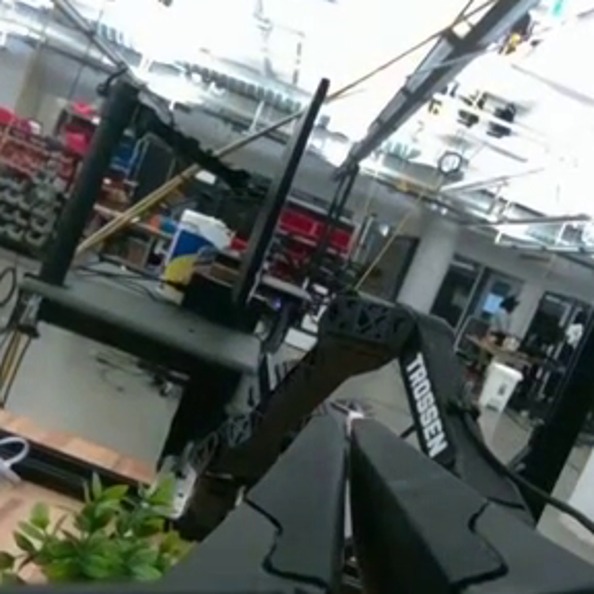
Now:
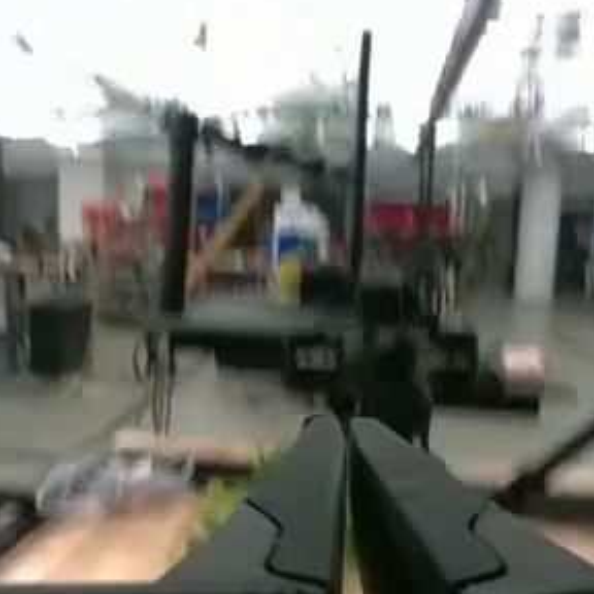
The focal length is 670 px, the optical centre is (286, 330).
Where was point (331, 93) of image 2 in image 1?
[278, 84]
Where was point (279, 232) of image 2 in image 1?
[184, 225]
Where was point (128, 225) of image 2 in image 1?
[34, 144]
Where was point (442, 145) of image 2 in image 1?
[363, 172]
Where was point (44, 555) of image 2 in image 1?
out of view
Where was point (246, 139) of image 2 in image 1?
[180, 127]
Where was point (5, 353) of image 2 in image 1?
out of view
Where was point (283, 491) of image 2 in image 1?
on the gripper
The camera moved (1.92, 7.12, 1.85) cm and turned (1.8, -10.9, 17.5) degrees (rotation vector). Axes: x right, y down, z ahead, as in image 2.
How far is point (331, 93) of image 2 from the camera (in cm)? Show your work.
In image 1: (278, 84)
Lens distortion: small
With the camera's turn undone = (278, 84) rotated by (-1.8, 10.9, -17.5) degrees = (333, 101)
Parallax in y = 101 - 93 = 8 px, too small to triangulate
Depth ~ 446.3 cm
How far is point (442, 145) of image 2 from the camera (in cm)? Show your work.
In image 1: (363, 172)
Lens distortion: small
With the camera's turn undone = (363, 172) rotated by (-1.8, 10.9, -17.5) degrees = (443, 153)
Parallax in y = 153 - 145 = 8 px, too small to triangulate
Depth ~ 452.1 cm
